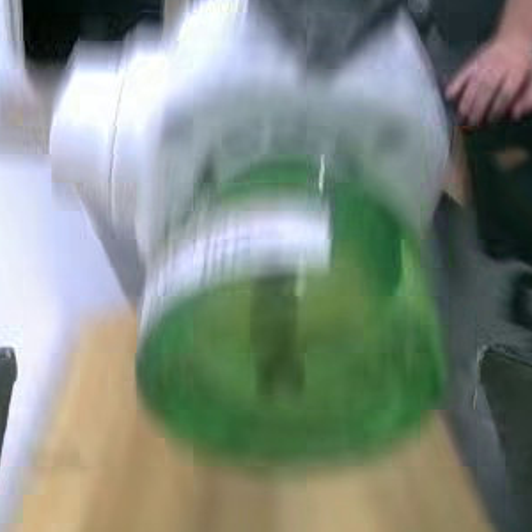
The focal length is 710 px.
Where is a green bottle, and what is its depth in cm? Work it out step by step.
Position in the image: (258, 382)
Edge pixels: (139, 348), (428, 283)
Span in the image = sqrt((428 - 139)^2 + (348 - 283)^2) = 296 px
Real span: about 4.7 cm
Distance from the camera = focal length * real span / span in the image = 710 * 4.7 / 296 = 11.3 cm
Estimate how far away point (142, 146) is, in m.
0.13
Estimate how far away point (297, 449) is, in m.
0.12
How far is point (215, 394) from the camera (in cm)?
11.5
